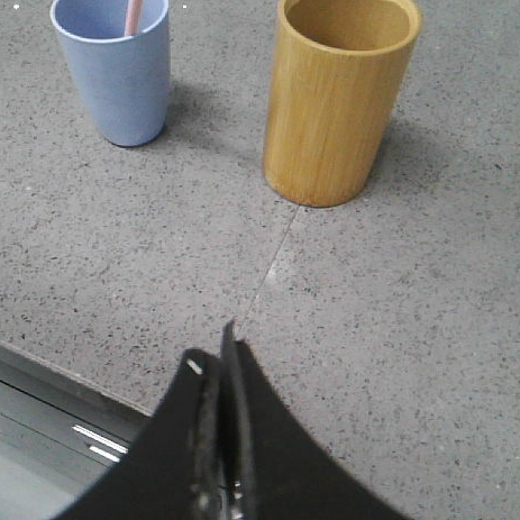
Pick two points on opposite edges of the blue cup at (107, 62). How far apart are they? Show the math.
True span ≈ 6.9 cm
Endpoints: (67, 64), (169, 61)
Apparent span = sqrt((169 - 67)^2 + (64 - 61)^2) = 102 px
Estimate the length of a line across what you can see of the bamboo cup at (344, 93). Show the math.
True span ≈ 7.4 cm
Endpoints: (271, 86), (394, 98)
Apparent span = sqrt((394 - 271)^2 + (98 - 86)^2) = 124 px
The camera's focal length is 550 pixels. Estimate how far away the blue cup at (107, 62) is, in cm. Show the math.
Distance from the camera = focal length * true span / apparent span = 550 * 6.9 / 102 = 37.2 cm
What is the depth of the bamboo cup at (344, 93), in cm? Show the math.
Distance from the camera = focal length * true span / apparent span = 550 * 7.4 / 124 = 32.8 cm
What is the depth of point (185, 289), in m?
0.365
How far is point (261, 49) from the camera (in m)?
0.511
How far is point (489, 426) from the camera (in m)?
0.310
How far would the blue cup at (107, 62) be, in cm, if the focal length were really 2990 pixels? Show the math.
Distance from the camera = focal length * true span / apparent span = 2990 * 6.9 / 102 = 202.3 cm
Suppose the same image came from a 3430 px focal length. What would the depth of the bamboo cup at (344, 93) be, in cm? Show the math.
Distance from the camera = focal length * true span / apparent span = 3430 * 7.4 / 124 = 204.7 cm
